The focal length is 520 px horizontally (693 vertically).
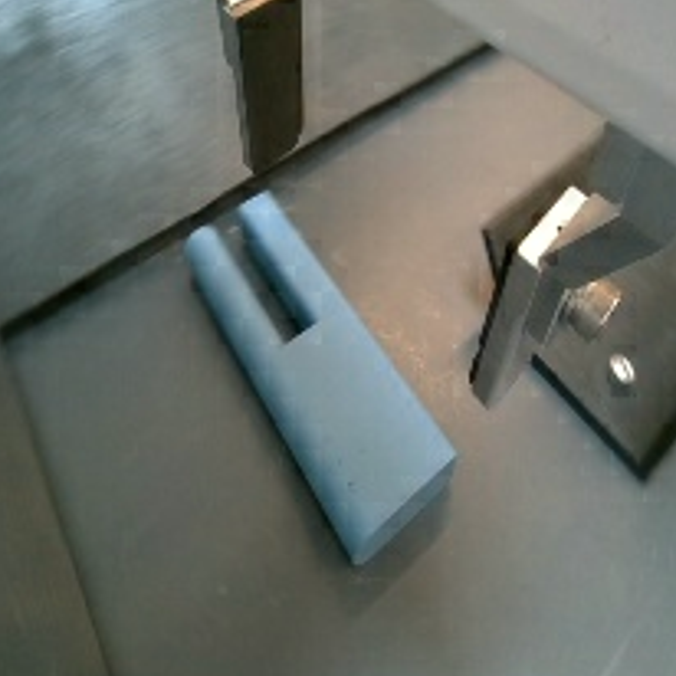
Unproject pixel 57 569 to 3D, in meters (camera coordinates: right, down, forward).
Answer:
(-0.104, 0.064, 0.187)

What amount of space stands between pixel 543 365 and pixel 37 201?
0.25 meters

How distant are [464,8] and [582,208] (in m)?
0.04

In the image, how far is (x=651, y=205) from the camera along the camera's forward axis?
0.09 metres

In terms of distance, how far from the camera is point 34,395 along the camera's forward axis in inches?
9.35

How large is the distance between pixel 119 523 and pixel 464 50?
0.32m

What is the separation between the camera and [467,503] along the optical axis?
0.21 m

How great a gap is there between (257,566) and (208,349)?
0.09 meters

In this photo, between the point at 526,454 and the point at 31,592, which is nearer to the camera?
the point at 31,592

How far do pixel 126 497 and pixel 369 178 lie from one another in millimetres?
193

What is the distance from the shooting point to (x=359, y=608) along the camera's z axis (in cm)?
19.4

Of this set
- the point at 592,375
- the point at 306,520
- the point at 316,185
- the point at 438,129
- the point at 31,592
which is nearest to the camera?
the point at 31,592

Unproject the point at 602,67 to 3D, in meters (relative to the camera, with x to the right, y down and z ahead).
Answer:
(0.033, -0.025, 0.063)

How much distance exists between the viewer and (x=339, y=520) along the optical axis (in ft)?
0.64

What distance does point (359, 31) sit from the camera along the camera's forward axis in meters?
0.33

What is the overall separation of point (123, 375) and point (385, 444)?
0.13 metres

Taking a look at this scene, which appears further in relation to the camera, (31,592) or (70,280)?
(70,280)

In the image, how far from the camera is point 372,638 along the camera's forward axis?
0.19m

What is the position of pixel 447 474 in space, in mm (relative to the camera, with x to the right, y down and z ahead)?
(45, 42, 209)

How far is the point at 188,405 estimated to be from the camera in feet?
0.78

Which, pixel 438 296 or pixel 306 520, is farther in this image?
pixel 438 296

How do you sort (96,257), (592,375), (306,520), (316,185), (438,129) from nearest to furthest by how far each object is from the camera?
(306,520) < (592,375) < (96,257) < (316,185) < (438,129)

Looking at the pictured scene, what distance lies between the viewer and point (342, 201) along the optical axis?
30.5 centimetres
